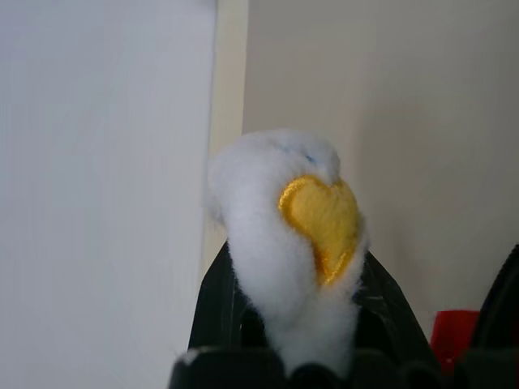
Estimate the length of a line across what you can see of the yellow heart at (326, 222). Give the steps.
Real span ~ 2.0 cm
Opposite edges: (302, 175), (348, 262)
Span in pixels = sqrt((348 - 302)**2 + (262 - 175)**2) = 98 px
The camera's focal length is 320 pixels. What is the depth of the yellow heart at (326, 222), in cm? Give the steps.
Distance = focal length * real span / span in pixels = 320 * 2.0 / 98 = 6.5 cm
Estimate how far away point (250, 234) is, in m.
0.06
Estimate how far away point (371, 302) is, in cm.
6.2
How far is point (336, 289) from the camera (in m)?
0.06
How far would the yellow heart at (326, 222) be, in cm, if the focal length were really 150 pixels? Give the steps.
Distance = focal length * real span / span in pixels = 150 * 2.0 / 98 = 3.1 cm
